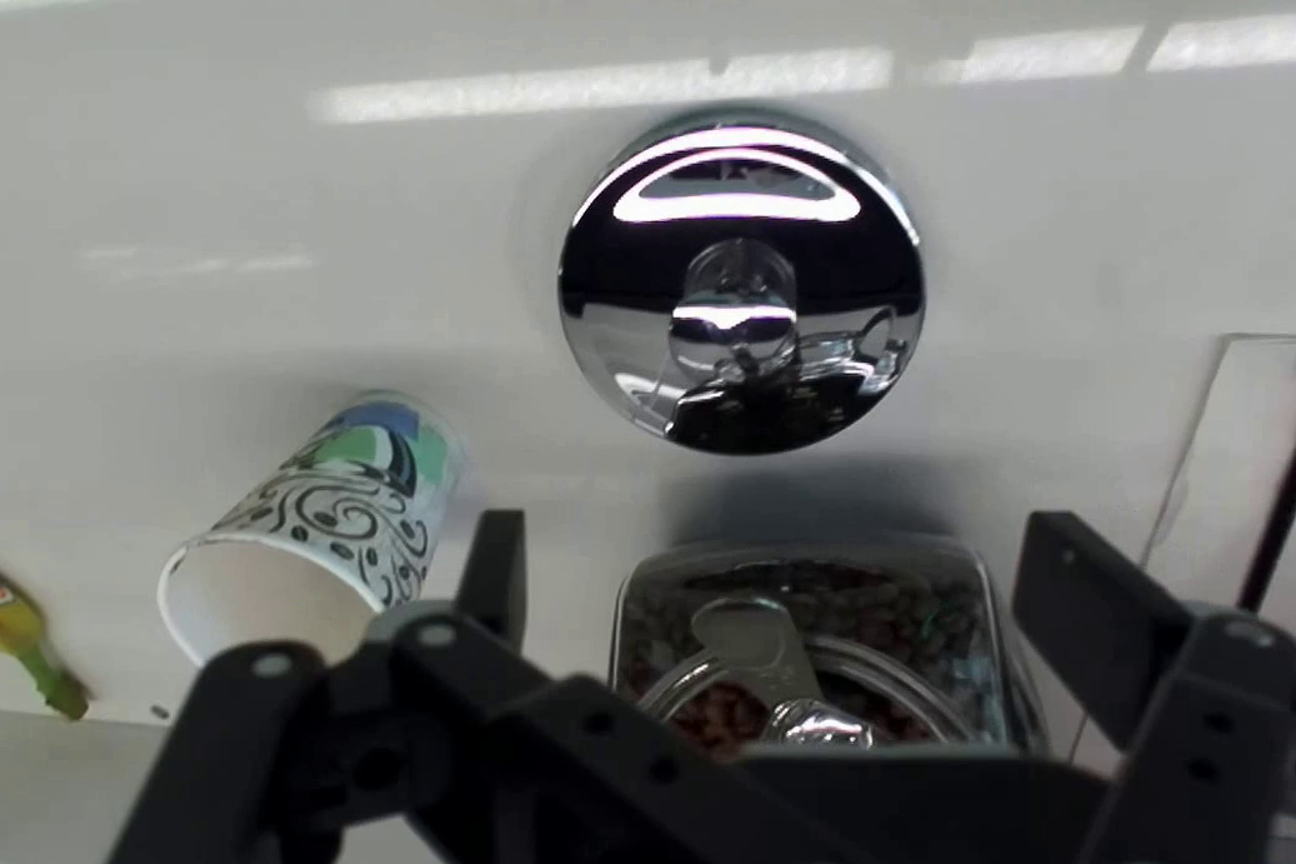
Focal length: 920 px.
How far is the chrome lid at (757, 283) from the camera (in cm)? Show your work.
True size ≈ 12.6 cm
Opposite edges: (559, 283), (921, 283)
Size in pixels = 921 - 559 = 362 px
Distance from the camera = focal length · true size / size in pixels = 920 · 12.6 / 362 = 32.0 cm
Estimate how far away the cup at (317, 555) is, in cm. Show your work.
True size ≈ 13.1 cm
Opposite edges: (193, 660), (454, 440)
Size in pixels = √((454 - 193)² + (660 - 440)²) = 341 px
Distance from the camera = focal length · true size / size in pixels = 920 · 13.1 / 341 = 35.3 cm
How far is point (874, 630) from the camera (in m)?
0.28
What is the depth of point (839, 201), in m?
0.30
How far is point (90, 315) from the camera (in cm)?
40.5
